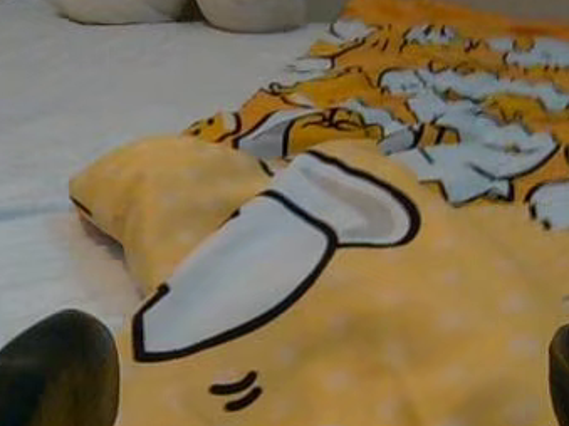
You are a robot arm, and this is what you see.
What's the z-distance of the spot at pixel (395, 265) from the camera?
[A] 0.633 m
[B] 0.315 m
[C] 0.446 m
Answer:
B
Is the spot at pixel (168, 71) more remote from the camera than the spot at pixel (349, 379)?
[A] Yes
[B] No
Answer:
A
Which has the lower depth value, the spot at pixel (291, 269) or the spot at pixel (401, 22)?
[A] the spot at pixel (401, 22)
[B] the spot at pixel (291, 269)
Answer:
B
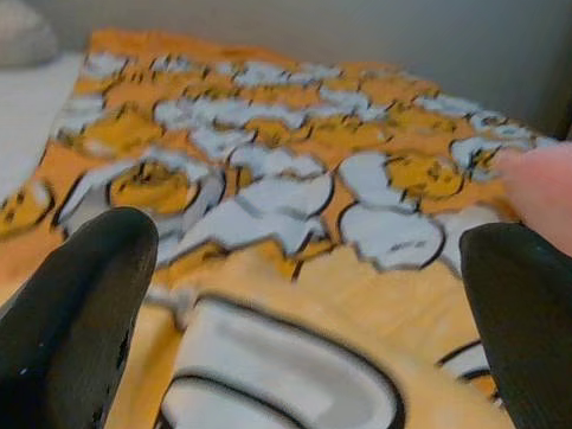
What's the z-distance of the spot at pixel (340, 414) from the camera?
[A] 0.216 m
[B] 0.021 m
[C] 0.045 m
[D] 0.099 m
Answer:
A
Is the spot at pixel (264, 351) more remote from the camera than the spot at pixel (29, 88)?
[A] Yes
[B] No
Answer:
B
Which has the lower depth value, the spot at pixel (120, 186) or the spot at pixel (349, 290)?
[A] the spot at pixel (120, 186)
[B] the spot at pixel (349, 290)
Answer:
B
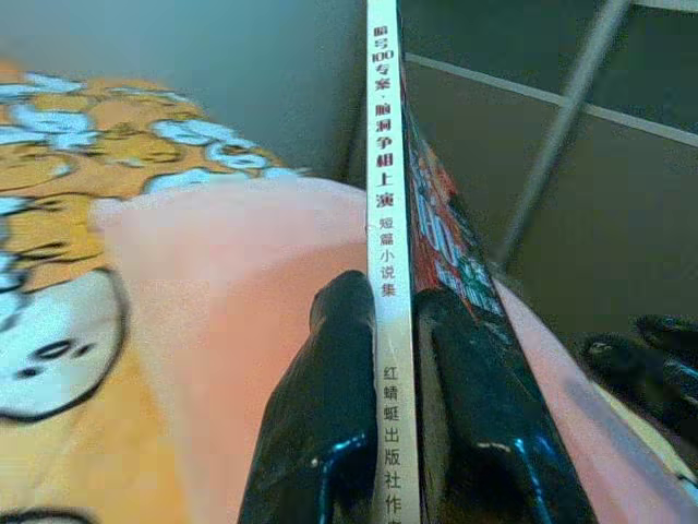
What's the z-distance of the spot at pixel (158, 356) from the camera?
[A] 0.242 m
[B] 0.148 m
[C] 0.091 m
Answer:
A
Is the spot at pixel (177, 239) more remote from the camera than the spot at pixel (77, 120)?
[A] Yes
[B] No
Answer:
B
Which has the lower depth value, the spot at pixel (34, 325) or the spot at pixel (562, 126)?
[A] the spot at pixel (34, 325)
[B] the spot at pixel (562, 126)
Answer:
A
